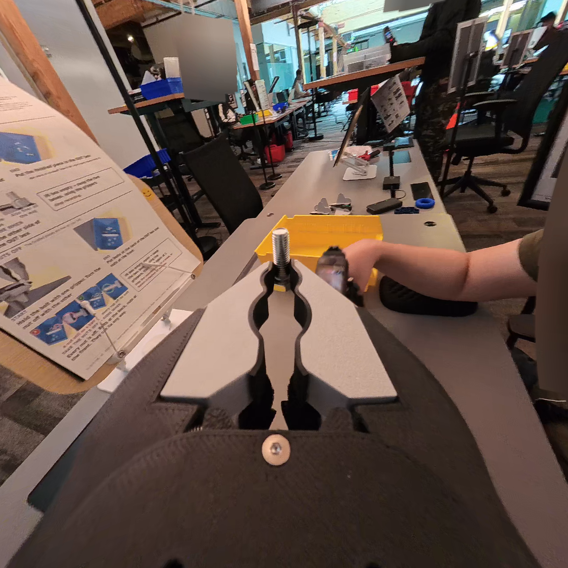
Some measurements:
Estimate the distance that separates the wooden board near (x=37, y=373) and the white printed card near (x=392, y=104).
A) 333cm B) 164cm C) 476cm D) 234cm
=> A
Need depth of the printed instruction sheet near (x=70, y=233) from the camera.
A) 35cm B) 22cm
=> A
Pixel (x=379, y=333) and the printed instruction sheet near (x=70, y=233): distance?
A) 23cm B) 45cm C) 165cm D) 86cm
=> B
Can you tell how much farther the camera is from the white printed card near (x=392, y=104) than from the wooden board near (x=37, y=373)?
A) 447cm B) 223cm
=> B
